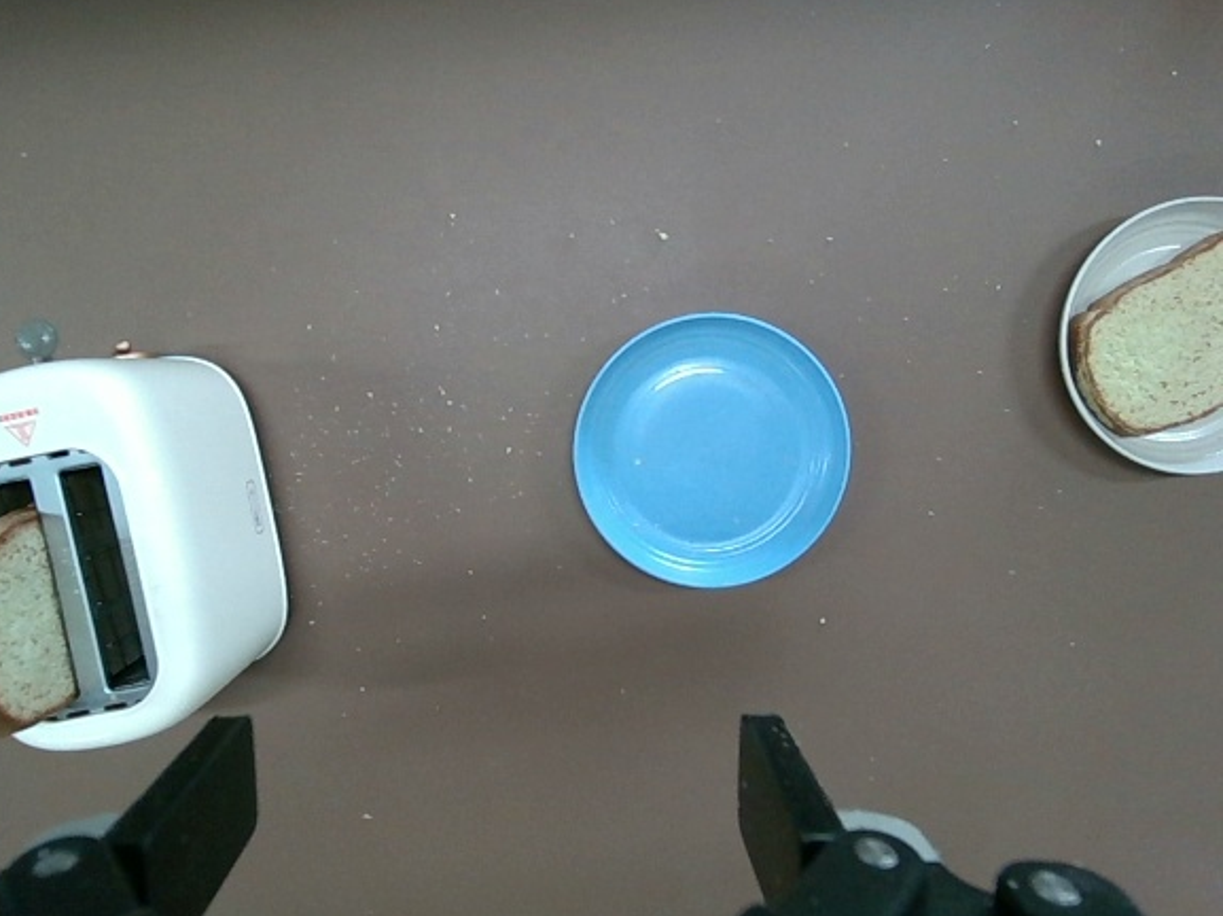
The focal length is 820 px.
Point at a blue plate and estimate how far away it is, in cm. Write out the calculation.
Pixel: (713, 448)
Endpoints: (573, 451), (851, 451)
Span in the image = 851 − 573 = 278 px
Actual span ≈ 19.8 cm
Depth = focal length × actual span / span in the image = 820 × 19.8 / 278 = 58.4 cm
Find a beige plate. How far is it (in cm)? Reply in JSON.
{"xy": [1141, 446], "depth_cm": 59.3}
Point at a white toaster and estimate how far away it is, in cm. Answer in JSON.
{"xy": [185, 478], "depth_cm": 48.2}
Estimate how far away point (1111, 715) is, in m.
0.620
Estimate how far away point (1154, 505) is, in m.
0.610
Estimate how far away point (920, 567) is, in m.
0.615
